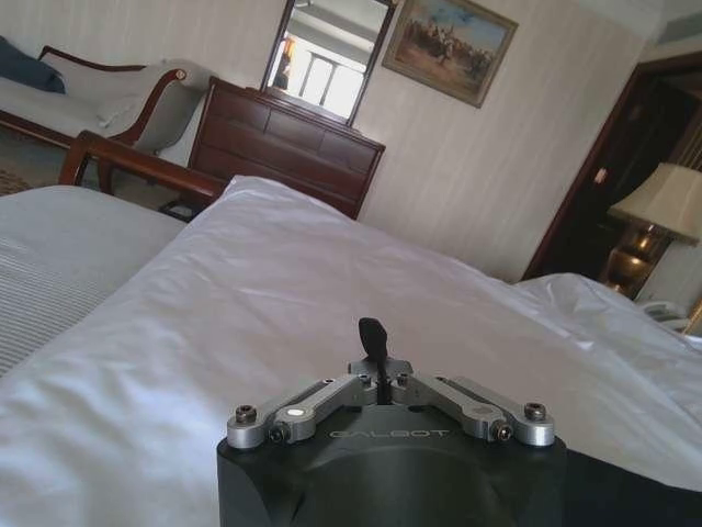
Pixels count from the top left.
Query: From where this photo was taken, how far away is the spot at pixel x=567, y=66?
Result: 314 centimeters
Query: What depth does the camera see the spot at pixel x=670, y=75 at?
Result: 287 centimeters
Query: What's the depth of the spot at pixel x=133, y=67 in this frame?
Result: 287 centimeters
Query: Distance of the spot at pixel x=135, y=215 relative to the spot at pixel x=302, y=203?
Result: 47 centimeters
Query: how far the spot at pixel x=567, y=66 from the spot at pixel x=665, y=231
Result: 166 centimeters
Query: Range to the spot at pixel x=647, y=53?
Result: 307 centimeters
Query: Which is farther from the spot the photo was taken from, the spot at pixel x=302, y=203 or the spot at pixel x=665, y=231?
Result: The spot at pixel x=665, y=231
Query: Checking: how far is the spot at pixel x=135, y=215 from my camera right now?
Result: 121 centimeters
